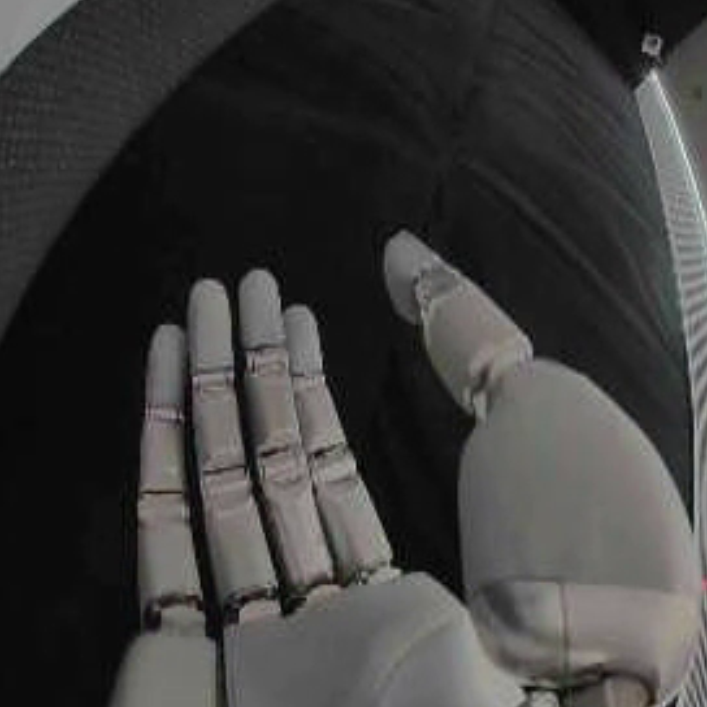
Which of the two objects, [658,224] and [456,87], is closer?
[456,87]

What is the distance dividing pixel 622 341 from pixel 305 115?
1.057 metres

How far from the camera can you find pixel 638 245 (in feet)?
3.591

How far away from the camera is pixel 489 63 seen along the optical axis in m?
1.004

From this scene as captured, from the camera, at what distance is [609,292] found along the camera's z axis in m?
0.942

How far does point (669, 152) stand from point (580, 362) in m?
1.466

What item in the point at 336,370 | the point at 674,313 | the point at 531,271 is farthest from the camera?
the point at 674,313

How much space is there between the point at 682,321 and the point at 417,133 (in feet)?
4.555

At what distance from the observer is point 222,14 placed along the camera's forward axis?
31.0 centimetres

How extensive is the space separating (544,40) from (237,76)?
142.1 cm

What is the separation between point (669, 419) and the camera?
3.039 ft

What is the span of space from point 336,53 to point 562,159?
0.808 metres

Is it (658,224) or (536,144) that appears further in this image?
(658,224)

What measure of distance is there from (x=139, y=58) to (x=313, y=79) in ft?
1.973

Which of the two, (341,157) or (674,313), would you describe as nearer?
(341,157)

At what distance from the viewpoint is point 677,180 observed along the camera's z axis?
1219mm

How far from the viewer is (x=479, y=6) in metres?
1.097

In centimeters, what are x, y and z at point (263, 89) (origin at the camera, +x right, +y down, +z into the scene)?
(-21.0, -46.7, 69.6)

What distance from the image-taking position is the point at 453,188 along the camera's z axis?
2.622ft

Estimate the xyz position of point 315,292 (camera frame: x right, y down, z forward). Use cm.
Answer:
(-6.9, -8.8, 63.4)

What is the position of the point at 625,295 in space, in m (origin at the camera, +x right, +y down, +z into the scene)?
(0.932, -0.177, 0.976)

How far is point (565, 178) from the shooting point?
99.5 cm

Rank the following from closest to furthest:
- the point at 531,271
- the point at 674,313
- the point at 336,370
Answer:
the point at 336,370 → the point at 531,271 → the point at 674,313
